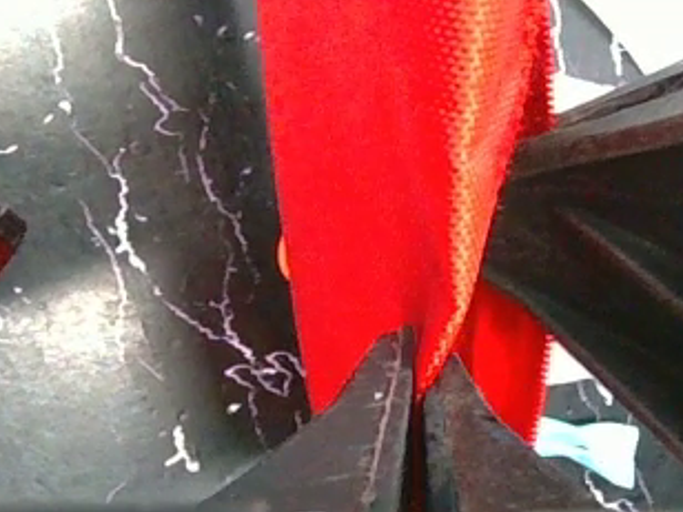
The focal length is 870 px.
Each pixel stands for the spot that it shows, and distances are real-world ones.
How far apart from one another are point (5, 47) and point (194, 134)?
0.05 m

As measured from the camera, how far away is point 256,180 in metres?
0.26

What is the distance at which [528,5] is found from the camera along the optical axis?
0.12 meters

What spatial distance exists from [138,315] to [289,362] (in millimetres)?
49

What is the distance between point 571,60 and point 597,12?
0.02 metres

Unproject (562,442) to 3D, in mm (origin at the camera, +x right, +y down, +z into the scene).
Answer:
(82, 69, 318)

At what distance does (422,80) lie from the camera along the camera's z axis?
0.407 ft

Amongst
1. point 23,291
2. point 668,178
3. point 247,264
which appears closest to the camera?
point 668,178

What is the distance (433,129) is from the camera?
0.12 m

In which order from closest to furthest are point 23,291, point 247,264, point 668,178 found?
point 668,178 → point 23,291 → point 247,264

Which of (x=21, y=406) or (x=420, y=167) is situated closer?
(x=420, y=167)

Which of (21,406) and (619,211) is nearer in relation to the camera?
(619,211)

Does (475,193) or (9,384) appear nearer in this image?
(475,193)

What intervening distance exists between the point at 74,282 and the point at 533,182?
0.486 ft

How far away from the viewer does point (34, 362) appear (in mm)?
245

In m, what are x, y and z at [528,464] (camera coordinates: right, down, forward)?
(0.020, 0.022, 0.091)

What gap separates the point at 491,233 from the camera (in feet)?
0.51

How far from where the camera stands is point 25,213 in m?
0.24

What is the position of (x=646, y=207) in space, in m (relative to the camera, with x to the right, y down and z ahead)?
(0.046, -0.007, 0.127)

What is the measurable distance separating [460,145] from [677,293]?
4.1 cm

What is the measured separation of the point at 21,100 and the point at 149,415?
9.5 centimetres

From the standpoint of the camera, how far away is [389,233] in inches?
5.73

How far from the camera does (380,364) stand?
13.1 centimetres
